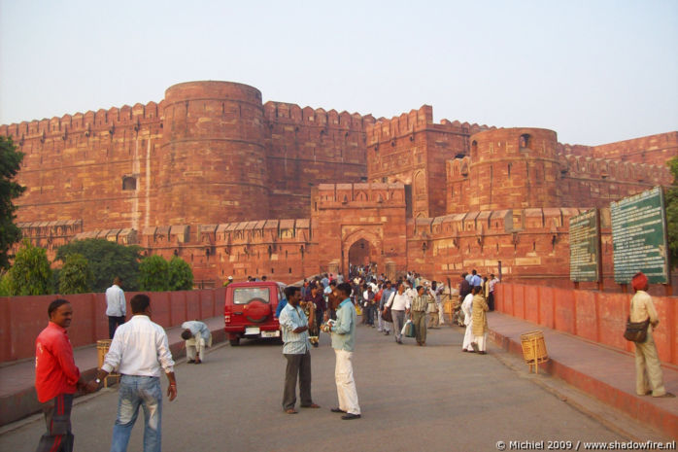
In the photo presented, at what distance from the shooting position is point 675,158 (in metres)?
21.7

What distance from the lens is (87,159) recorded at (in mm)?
38094

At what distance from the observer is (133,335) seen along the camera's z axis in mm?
4148

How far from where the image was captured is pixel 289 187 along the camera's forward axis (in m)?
37.1

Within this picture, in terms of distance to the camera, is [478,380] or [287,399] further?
[478,380]

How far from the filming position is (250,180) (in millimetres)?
32781

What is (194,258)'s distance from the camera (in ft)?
94.1

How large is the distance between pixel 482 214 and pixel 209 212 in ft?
41.7

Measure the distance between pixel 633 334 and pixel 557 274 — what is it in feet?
65.8

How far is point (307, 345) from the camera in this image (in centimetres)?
629

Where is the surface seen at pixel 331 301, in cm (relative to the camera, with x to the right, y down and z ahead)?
(-12, 127, 1139)

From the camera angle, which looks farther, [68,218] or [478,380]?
[68,218]

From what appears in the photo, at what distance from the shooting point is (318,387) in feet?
23.3

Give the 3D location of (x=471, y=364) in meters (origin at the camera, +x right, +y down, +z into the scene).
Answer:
(1.69, 1.76, 8.72)

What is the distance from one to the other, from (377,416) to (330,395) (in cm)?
122

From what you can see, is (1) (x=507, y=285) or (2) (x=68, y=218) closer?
(1) (x=507, y=285)

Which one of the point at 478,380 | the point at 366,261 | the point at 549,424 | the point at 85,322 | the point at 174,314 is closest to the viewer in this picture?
the point at 549,424

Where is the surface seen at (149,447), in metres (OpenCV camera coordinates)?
(-1.11, 1.30, 4.00)

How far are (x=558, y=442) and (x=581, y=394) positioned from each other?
6.69 ft

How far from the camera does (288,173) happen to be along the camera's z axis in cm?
3716

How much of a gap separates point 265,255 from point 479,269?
27.4 ft

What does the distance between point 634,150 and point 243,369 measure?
4263 cm

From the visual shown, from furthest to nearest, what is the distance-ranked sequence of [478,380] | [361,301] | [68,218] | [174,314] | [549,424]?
1. [68,218]
2. [361,301]
3. [174,314]
4. [478,380]
5. [549,424]
